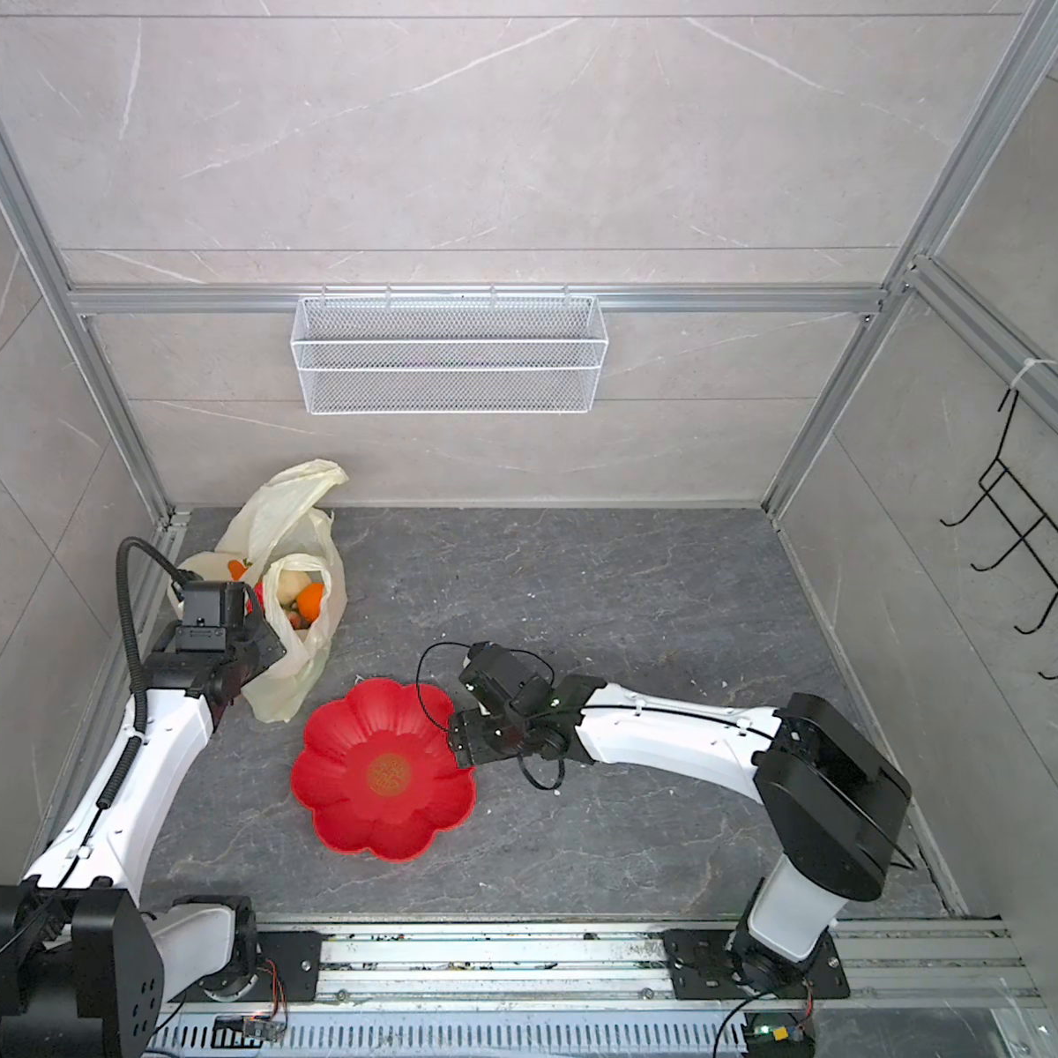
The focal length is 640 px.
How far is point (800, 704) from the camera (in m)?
0.50
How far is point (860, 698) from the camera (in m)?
1.03
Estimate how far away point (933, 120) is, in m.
0.78
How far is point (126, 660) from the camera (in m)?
0.56
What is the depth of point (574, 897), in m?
0.80
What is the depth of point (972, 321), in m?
0.78
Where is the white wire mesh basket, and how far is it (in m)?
(342, 361), 0.899 m
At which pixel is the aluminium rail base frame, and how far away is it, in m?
(587, 991), 0.743 m
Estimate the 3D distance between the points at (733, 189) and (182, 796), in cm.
109.4
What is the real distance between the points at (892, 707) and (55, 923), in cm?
109.4
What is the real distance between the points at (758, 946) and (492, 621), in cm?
56.3
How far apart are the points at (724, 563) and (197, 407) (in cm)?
96.3
